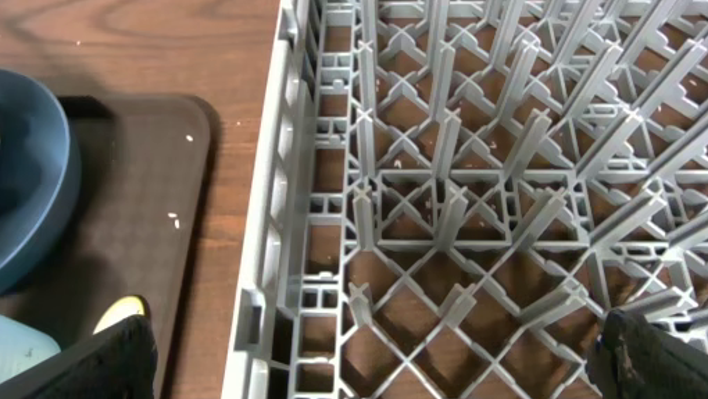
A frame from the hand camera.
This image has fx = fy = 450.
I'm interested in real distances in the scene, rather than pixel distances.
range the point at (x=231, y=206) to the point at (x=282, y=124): 9.8 cm
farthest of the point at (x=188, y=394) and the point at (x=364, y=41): the point at (x=364, y=41)
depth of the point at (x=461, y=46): 38.4 cm
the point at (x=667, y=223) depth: 30.3 cm
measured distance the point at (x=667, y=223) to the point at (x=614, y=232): 6.1 cm
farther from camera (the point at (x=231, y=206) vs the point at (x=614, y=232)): the point at (x=231, y=206)
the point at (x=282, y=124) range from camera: 28.4 cm
